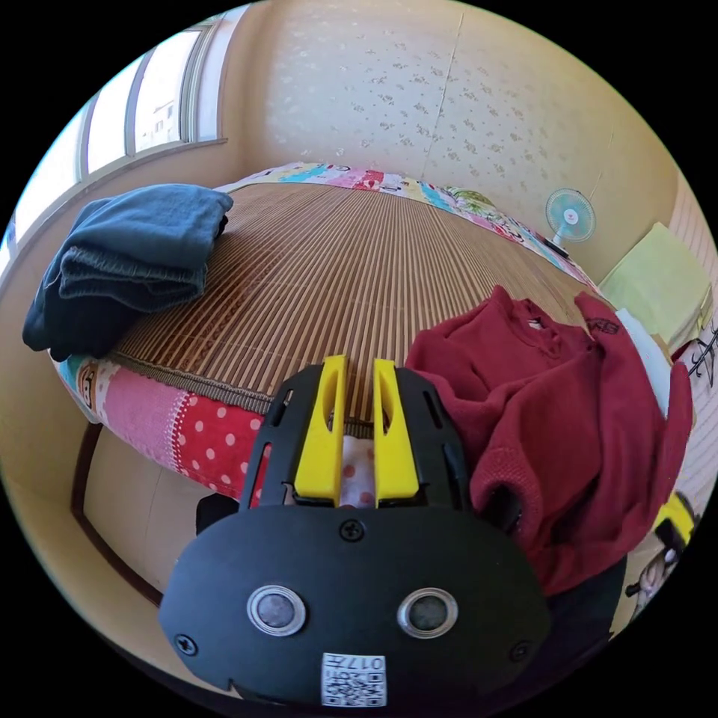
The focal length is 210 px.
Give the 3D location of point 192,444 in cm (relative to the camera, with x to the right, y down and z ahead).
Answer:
(-14.3, 6.6, 13.6)

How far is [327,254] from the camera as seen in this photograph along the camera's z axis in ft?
1.02

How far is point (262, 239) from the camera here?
0.33 metres

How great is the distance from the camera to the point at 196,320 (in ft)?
0.66

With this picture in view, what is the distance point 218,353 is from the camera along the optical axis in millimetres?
181

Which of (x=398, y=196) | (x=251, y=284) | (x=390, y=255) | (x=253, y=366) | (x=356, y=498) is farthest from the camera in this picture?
(x=398, y=196)

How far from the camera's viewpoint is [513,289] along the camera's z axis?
373mm

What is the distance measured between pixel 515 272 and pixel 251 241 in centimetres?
63.8

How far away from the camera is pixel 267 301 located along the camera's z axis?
0.23 m

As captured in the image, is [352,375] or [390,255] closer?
[352,375]

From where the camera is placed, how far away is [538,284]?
453 mm

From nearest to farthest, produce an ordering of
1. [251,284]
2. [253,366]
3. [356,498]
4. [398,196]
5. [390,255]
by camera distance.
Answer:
1. [356,498]
2. [253,366]
3. [251,284]
4. [390,255]
5. [398,196]

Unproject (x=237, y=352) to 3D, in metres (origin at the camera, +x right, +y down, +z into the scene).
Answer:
(-0.121, -0.013, 0.185)

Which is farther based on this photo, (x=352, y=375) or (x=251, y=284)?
(x=251, y=284)

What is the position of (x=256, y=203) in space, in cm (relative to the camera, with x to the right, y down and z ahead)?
(-31.3, -48.2, 46.8)

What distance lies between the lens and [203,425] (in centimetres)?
14.2

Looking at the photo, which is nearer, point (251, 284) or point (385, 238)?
point (251, 284)

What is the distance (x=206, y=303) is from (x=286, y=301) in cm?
11.1

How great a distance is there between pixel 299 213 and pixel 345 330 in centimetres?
42.3

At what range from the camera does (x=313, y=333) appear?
211mm

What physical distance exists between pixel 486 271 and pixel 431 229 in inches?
7.95

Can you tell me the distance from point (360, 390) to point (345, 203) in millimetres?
613

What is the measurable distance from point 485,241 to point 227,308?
748mm
